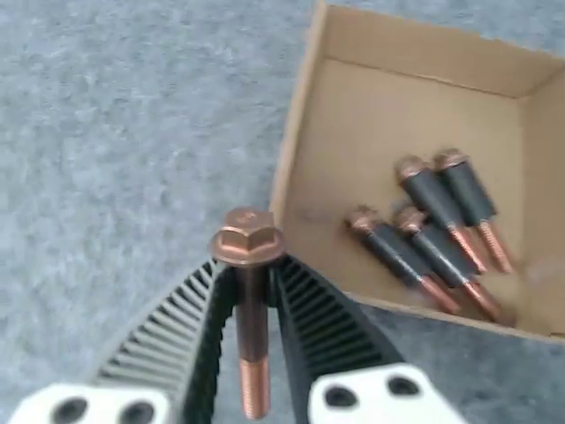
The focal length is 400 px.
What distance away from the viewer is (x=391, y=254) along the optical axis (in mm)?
228

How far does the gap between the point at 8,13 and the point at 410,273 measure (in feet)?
0.992

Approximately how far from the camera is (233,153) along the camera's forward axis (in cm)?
24.0

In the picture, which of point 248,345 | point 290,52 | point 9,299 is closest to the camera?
point 248,345

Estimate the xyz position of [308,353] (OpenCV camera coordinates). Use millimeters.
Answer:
(6, 31, 89)

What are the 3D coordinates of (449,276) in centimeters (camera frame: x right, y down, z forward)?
(9.6, 3.6, 23.0)

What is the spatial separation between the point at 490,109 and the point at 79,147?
0.265 metres

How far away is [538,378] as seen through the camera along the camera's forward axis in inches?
8.53

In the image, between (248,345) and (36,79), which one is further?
(36,79)

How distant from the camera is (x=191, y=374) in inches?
3.21

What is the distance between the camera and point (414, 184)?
24.4cm

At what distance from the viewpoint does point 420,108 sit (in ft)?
0.887

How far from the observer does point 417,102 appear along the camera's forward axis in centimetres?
27.1

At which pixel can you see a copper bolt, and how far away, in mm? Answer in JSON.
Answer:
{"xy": [250, 309], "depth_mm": 125}

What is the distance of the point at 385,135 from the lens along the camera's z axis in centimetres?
26.3

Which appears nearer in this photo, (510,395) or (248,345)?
(248,345)

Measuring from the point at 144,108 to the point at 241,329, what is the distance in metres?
0.166

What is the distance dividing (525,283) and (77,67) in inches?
11.92
